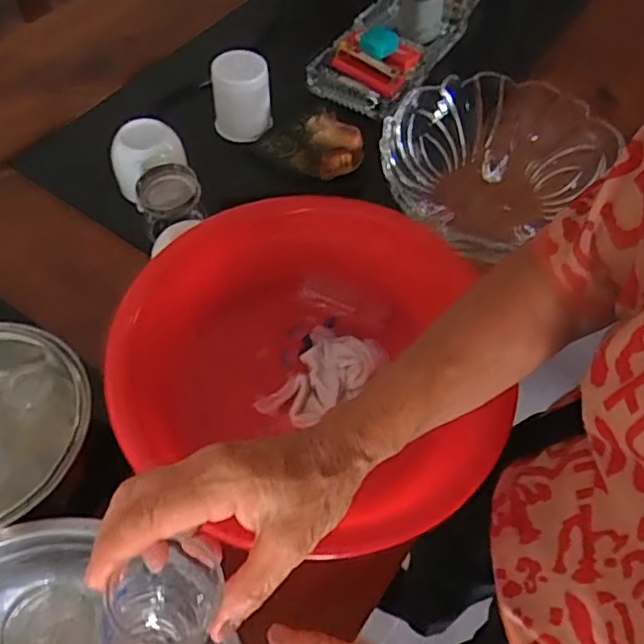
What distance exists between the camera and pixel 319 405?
1.692 feet

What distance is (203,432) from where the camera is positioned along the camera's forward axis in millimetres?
541

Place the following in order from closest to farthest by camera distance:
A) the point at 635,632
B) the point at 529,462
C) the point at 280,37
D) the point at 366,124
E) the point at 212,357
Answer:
1. the point at 635,632
2. the point at 529,462
3. the point at 212,357
4. the point at 366,124
5. the point at 280,37

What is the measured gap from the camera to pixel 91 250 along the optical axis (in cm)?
62.8

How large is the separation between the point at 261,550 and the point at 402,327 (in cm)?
29.7

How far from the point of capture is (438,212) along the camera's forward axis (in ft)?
2.081

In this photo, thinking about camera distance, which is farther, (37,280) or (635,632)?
(37,280)

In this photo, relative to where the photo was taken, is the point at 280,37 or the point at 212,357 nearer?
the point at 212,357

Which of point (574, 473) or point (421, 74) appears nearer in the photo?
point (574, 473)

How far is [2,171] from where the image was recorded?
68.4 centimetres

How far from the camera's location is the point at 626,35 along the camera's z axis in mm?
878

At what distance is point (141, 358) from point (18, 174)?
30.9 centimetres

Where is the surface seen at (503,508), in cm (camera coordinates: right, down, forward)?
(12.9, 13.3, 44.0)

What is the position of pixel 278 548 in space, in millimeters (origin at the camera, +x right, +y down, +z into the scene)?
(-20, 106, 290)

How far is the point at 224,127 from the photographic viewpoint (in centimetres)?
73.7

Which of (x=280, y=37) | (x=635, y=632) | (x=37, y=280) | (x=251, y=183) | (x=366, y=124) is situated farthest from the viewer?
(x=280, y=37)

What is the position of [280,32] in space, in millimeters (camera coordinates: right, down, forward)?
(-61, -422, 902)

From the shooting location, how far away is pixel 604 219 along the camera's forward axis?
0.333 metres

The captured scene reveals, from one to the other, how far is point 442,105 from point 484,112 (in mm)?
74

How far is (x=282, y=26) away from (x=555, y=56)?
0.385 metres

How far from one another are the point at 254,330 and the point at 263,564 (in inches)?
11.40

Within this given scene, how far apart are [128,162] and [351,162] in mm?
240

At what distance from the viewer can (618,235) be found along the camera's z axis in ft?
1.067
